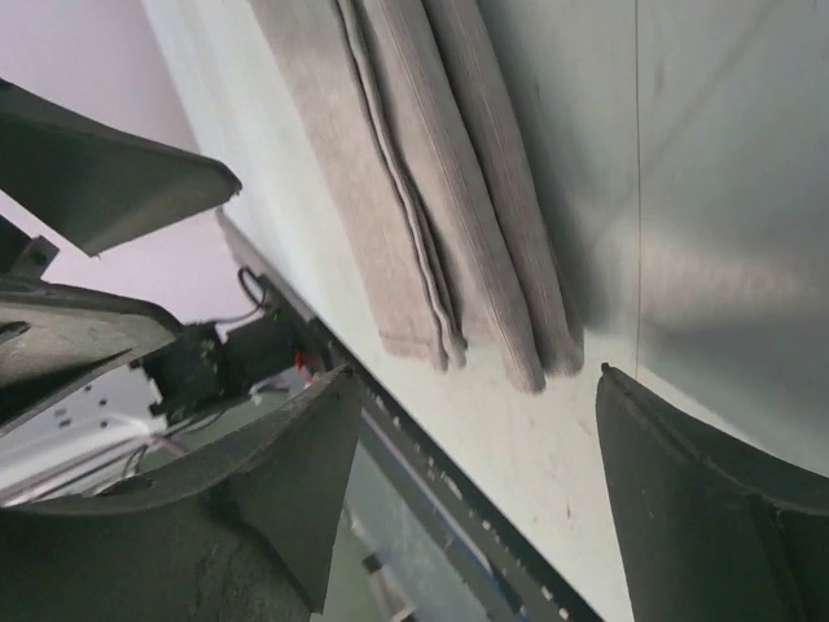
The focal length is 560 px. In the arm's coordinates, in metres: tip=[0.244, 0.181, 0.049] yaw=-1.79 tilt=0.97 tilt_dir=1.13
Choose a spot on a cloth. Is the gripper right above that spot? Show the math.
Cloth: at (387, 110)
Going straight down, the gripper lands at: (584, 319)
Offset right in the picture ≈ -0.095 m
Offset up in the picture ≈ 0.035 m
Picture right, in the arm's axes = (cos(yaw), sin(yaw)) = (cos(-1.79), sin(-1.79)) = (-0.217, -0.976)
Picture up, in the arm's axes = (-sin(yaw), cos(yaw)) = (0.976, -0.217)
Move = offset right × picture right + offset up × picture up = -0.095 × (-0.217, -0.976) + 0.035 × (0.976, -0.217) = (0.055, 0.085) m
New position = tip + move = (0.244, 0.181) + (0.055, 0.085) = (0.299, 0.266) m
Distance to move = √(0.055² + 0.085²) = 0.101 m
Lined up (within 0.02 m)? 0.101 ≥ 0.02, so no
